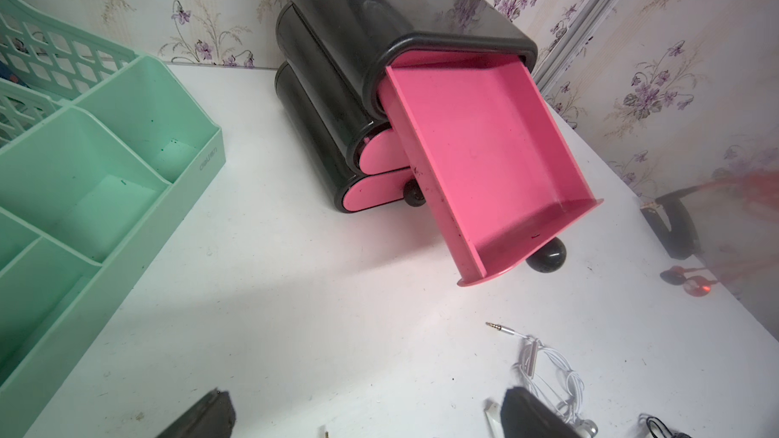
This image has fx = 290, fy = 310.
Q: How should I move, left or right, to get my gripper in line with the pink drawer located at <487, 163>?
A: right
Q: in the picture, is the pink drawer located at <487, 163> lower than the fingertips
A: no
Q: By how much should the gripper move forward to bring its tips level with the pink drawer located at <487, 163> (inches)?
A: 7.7 inches
